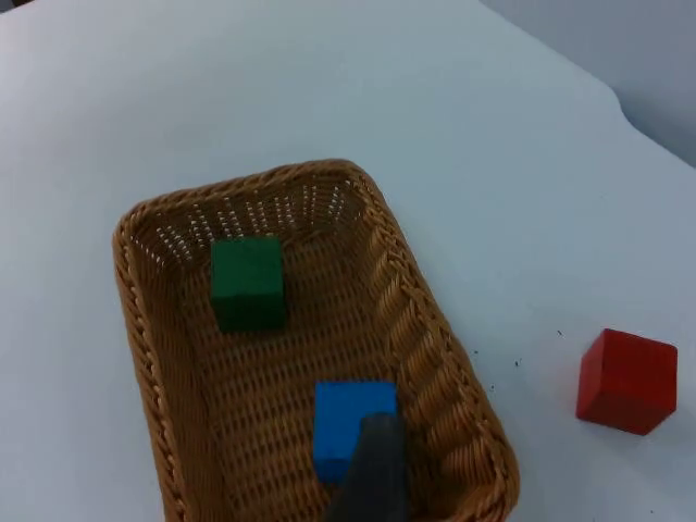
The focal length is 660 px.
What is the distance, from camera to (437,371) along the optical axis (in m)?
0.433

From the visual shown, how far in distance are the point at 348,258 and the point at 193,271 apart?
12.1 centimetres

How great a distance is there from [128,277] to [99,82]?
0.285 metres

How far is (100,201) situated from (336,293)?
0.219 meters

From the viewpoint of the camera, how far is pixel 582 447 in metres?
0.457

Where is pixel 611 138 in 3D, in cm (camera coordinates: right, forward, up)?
(24.7, 62.3, 13.2)

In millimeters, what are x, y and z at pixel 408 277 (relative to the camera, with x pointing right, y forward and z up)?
(42, 453, 1)

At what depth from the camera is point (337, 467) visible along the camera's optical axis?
397 mm

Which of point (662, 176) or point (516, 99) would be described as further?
point (516, 99)

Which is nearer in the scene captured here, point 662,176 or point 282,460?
point 282,460

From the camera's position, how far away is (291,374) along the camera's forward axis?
0.472 m

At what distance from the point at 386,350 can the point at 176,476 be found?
17.3 centimetres

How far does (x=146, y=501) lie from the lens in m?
0.428

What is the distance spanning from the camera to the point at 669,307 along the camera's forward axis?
0.522m

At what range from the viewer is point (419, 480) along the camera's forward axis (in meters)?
0.430

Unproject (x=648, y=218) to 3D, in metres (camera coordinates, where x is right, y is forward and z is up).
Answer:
(0.258, 0.572, 0.053)

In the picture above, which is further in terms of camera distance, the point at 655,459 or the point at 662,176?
the point at 662,176

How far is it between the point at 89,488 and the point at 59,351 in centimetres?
10.7

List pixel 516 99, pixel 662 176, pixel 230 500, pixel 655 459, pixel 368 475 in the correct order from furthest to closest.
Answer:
pixel 516 99
pixel 662 176
pixel 655 459
pixel 230 500
pixel 368 475

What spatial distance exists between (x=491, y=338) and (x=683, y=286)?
168mm

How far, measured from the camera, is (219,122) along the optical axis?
24.28 inches

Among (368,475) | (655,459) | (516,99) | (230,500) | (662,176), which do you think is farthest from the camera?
(516,99)

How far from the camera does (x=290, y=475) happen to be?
17.04 inches
